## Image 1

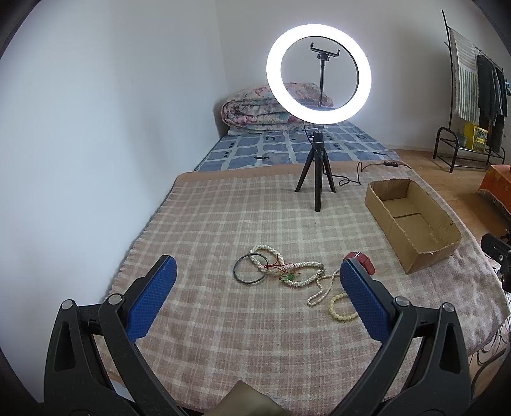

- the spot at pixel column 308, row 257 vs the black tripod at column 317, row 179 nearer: spot at pixel column 308, row 257
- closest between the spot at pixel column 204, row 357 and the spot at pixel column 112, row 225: spot at pixel column 204, row 357
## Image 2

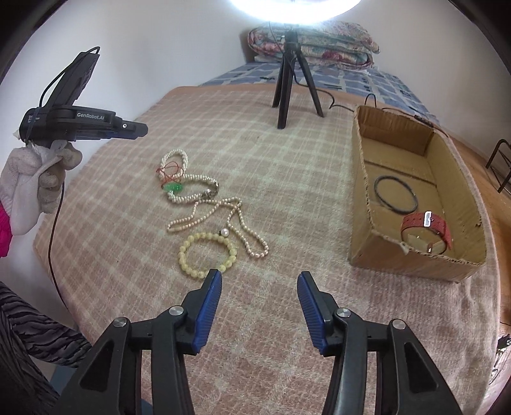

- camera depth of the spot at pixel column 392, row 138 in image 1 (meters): 1.624
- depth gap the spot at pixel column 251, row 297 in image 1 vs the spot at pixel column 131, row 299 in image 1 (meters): 0.254
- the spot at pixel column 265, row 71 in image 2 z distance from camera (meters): 0.708
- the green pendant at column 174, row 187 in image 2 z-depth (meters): 0.262
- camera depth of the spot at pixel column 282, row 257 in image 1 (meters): 0.388
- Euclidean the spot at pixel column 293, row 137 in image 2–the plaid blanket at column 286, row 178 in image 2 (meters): 0.109
